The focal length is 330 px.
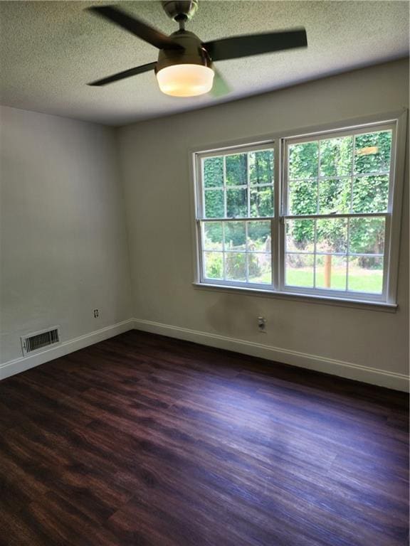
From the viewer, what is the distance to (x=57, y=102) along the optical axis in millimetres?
2980

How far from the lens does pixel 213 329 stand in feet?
12.3

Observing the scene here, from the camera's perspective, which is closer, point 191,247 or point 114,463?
point 114,463

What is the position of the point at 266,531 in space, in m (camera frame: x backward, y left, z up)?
(-1.59, -0.30, -1.26)

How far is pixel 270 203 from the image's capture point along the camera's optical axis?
124 inches

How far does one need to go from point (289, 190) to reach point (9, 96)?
2.57 meters

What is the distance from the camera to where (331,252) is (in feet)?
9.54

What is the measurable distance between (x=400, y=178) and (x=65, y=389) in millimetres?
3305

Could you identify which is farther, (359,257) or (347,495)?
(359,257)

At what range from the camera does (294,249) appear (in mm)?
3096

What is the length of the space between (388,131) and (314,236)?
38.6 inches

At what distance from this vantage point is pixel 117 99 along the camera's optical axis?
295 centimetres

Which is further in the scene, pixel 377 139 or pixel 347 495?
pixel 377 139

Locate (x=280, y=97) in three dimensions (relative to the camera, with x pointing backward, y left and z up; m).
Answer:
(-2.91, -0.68, 1.57)

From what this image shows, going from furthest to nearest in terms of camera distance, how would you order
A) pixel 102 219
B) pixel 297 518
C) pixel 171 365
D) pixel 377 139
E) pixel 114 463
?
pixel 102 219, pixel 171 365, pixel 377 139, pixel 114 463, pixel 297 518

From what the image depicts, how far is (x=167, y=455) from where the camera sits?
2.11m

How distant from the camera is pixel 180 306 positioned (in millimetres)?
3979

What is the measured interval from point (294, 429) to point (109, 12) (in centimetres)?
254

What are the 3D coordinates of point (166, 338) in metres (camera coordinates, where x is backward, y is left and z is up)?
(-4.09, 0.48, -0.82)

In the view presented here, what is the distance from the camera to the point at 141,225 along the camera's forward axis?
412 centimetres

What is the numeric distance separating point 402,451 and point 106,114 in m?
3.87

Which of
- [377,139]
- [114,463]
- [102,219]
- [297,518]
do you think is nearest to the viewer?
[297,518]

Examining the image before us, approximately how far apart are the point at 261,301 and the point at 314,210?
3.36 feet
